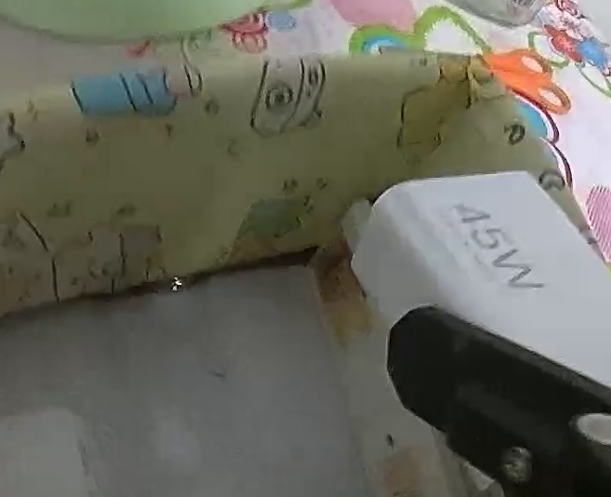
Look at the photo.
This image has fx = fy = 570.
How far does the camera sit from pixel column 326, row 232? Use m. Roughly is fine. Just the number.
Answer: 0.19
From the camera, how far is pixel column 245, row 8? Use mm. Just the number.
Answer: 285
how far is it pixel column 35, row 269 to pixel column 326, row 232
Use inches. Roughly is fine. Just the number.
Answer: 4
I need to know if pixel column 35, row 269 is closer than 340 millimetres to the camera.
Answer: yes
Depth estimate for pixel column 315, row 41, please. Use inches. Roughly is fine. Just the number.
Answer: 11
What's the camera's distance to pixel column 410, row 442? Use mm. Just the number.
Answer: 156
